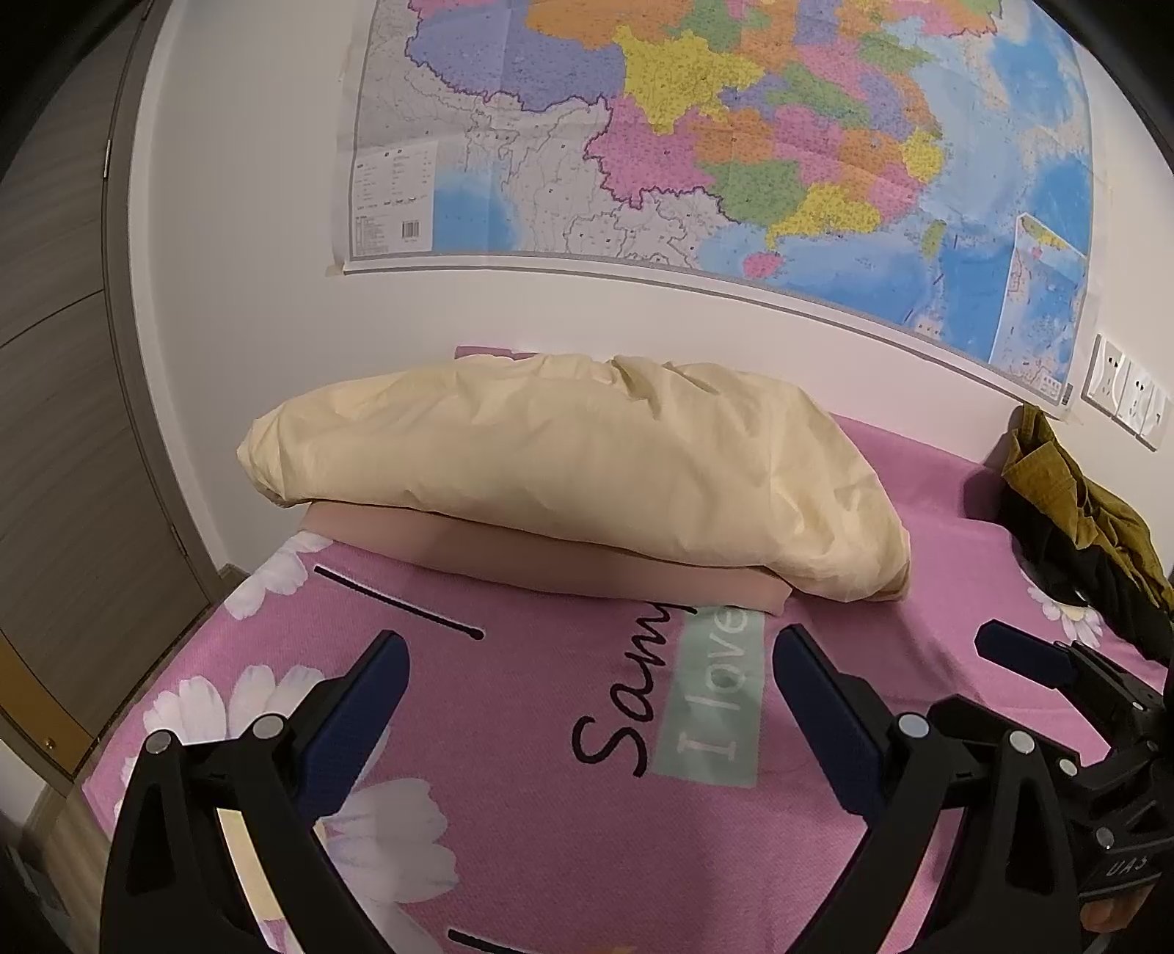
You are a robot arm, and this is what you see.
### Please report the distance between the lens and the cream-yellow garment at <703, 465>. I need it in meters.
0.227

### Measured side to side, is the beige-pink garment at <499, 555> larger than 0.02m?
yes

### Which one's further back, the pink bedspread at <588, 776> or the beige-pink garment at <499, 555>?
beige-pink garment

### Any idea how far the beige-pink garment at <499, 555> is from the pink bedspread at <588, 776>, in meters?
0.124

